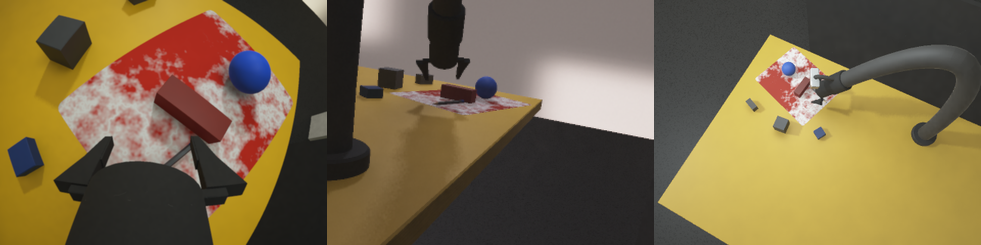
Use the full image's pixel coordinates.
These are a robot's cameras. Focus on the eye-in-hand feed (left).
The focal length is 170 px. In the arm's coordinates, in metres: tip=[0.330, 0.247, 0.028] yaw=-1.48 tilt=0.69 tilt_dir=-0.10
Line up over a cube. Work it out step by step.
Cube: at (65, 41)
Where the gripper would land if lowered straight down: (147, 144)
Error right in the picture ≈ -0.095 m
Error up in the picture ≈ 0.102 m
Picture right, in the arm's axes = (cos(yaw), sin(yaw)) = (cos(-1.48), sin(-1.48)) = (0.091, -0.996)
Picture up, in the arm's axes = (-sin(yaw), cos(yaw)) = (0.996, 0.091)
Move = error right × picture right + error up × picture up = -0.095 × (0.091, -0.996) + 0.102 × (0.996, 0.091) = (0.093, 0.104) m
Goal = tip + move = (0.330, 0.247) + (0.093, 0.104) = (0.423, 0.351) m
Length of the move = √(0.093² + 0.104²) = 0.140 m
Lined up to begin with (within 0.02 m)? 0.140 ≥ 0.02, so no
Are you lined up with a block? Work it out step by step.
Block: at (192, 110)
Where the gripper would land if lowered straight down: (147, 144)
Error right in the picture ≈ 0.042 m
Error up in the picture ≈ 0.031 m
Picture right, in the arm's axes = (cos(yaw), sin(yaw)) = (cos(-1.48), sin(-1.48)) = (0.091, -0.996)
Picture up, in the arm's axes = (-sin(yaw), cos(yaw)) = (0.996, 0.091)
Move = error right × picture right + error up × picture up = 0.042 × (0.091, -0.996) + 0.031 × (0.996, 0.091) = (0.035, -0.039) m
Goal = tip + move = (0.330, 0.247) + (0.035, -0.039) = (0.365, 0.208) m
Length of the move = √(0.035² + (-0.039)²) = 0.052 m
Lined up (within 0.02 m)? 0.052 ≥ 0.02, so no
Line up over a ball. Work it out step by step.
Ball: at (249, 72)
Where the gripper would land if lowered straight down: (147, 144)
Error right in the picture ≈ 0.108 m
Error up in the picture ≈ 0.075 m
Picture right, in the arm's axes = (cos(yaw), sin(yaw)) = (cos(-1.48), sin(-1.48)) = (0.091, -0.996)
Picture up, in the arm's axes = (-sin(yaw), cos(yaw)) = (0.996, 0.091)
Move = error right × picture right + error up × picture up = 0.108 × (0.091, -0.996) + 0.075 × (0.996, 0.091) = (0.085, -0.101) m
Goal = tip + move = (0.330, 0.247) + (0.085, -0.101) = (0.415, 0.146) m
Length of the move = √(0.085² + (-0.101)²) = 0.132 m
Lined up to begin with (within 0.02 m)? 0.132 ≥ 0.02, so no
